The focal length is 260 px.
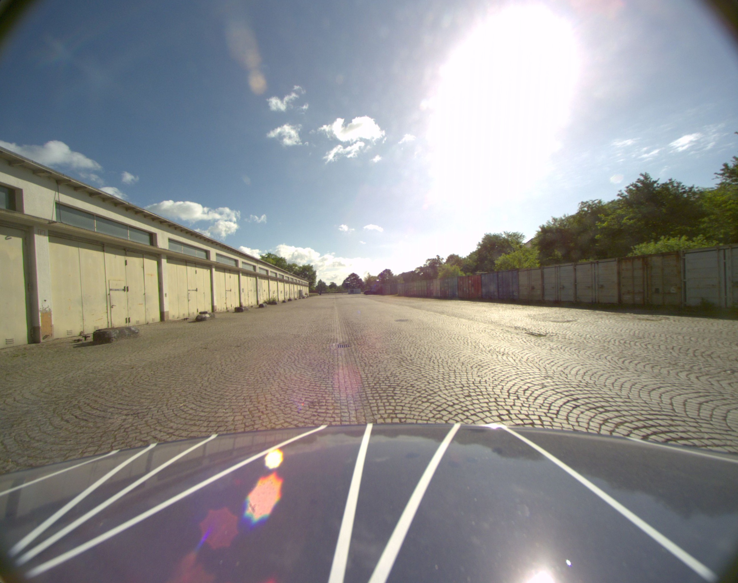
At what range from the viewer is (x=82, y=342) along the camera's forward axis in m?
9.41

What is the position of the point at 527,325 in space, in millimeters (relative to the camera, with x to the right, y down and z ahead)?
(6428, 1264, 10588)

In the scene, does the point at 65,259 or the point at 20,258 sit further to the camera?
the point at 65,259

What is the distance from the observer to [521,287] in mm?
20555

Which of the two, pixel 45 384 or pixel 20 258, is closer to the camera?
pixel 45 384

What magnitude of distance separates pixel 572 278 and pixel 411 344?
1454 cm

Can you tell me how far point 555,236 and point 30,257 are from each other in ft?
170

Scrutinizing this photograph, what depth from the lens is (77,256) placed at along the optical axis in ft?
31.8

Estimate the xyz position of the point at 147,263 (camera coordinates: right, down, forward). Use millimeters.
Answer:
(-11380, -1588, 13208)

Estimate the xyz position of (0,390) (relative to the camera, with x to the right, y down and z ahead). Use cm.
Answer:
(-652, 169, 456)

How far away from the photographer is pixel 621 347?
653cm

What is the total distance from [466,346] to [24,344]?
13224mm

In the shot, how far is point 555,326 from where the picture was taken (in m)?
9.91

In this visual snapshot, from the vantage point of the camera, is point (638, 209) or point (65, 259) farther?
point (638, 209)

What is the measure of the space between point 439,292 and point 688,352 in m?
30.8

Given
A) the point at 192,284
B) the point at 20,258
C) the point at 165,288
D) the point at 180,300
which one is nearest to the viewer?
the point at 20,258

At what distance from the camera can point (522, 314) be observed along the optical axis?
13.2 metres

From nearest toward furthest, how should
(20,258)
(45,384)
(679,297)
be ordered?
(45,384)
(20,258)
(679,297)

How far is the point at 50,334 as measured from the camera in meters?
8.48

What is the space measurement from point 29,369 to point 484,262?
60484 mm

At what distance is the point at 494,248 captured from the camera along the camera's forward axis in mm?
55533

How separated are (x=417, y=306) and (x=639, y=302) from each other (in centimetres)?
1345

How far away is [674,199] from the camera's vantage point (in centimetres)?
2619
